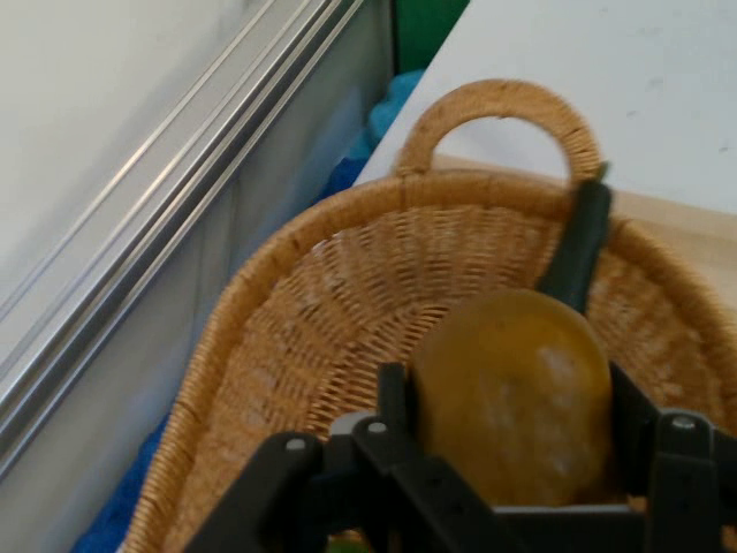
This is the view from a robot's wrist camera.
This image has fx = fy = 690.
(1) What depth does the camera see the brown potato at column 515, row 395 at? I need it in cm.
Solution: 15.3 centimeters.
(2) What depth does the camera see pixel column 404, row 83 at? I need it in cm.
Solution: 84.1 centimeters.
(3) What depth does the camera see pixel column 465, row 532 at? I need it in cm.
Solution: 9.5 centimeters.
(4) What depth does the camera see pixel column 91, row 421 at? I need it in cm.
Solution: 62.6 centimeters.
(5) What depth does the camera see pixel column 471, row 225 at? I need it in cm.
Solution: 40.7 centimeters.
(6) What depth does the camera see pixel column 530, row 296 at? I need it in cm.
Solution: 17.6 centimeters.
